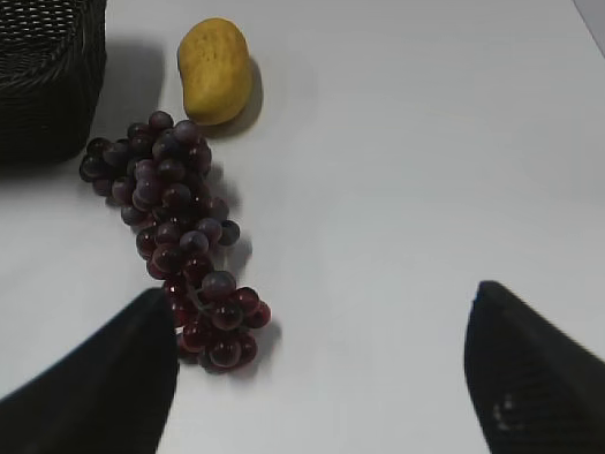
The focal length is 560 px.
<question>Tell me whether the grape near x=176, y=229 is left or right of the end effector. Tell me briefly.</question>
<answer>Left, that's it.</answer>
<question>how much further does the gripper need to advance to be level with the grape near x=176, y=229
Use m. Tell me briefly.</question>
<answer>The grape near x=176, y=229: 0.225 meters.</answer>
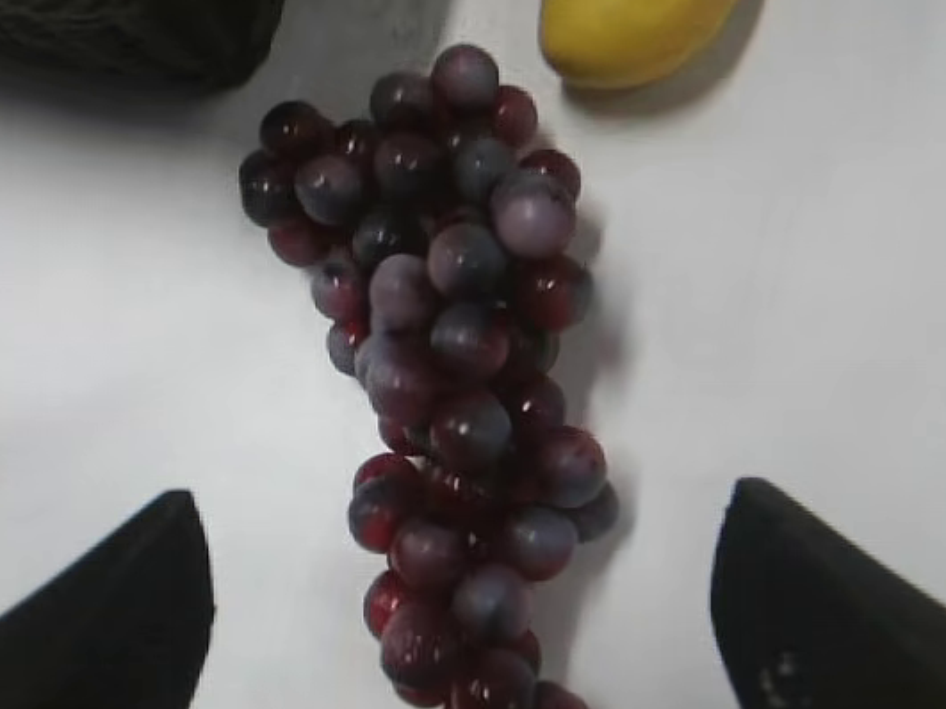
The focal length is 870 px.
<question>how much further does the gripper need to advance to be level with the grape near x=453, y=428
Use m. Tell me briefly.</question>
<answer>The grape near x=453, y=428: 0.073 meters.</answer>
